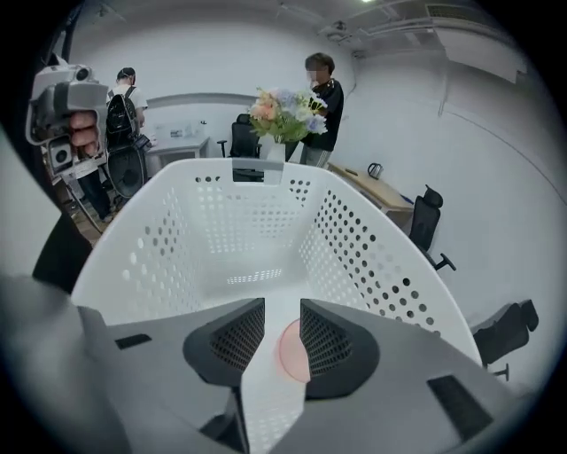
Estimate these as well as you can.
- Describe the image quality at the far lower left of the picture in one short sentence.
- The lower left is blurry and out of focus.
- Point (363, 151) from point (256, 113), distance? Measure in millimetres. Answer in a sentence.
- My estimate is 2531 mm.
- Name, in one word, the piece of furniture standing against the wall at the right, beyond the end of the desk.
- Chair
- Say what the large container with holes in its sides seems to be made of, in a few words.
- White plastic
- Say how much deeper the white perforated plastic basket at (267, 223) sits than point (309, 169). Measure in millimetres. Answer in a sentence.
- It's 43 mm farther away.
- Compare the depth of point (355, 176) and point (361, 159). Which is farther? Answer in a sentence.
- The farther one is point (361, 159).
